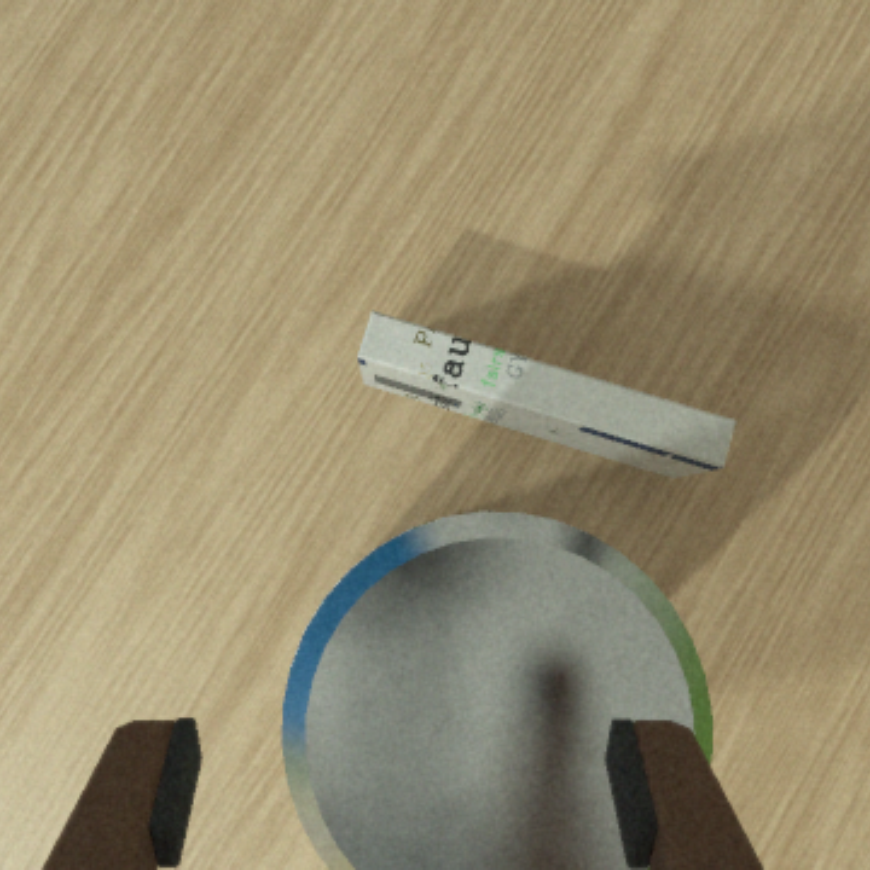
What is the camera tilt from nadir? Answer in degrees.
6 deg

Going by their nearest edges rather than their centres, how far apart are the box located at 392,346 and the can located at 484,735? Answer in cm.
3 cm

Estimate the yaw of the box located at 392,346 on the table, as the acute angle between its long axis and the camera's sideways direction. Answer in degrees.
17 deg

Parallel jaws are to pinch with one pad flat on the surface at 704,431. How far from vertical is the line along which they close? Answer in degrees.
0 deg

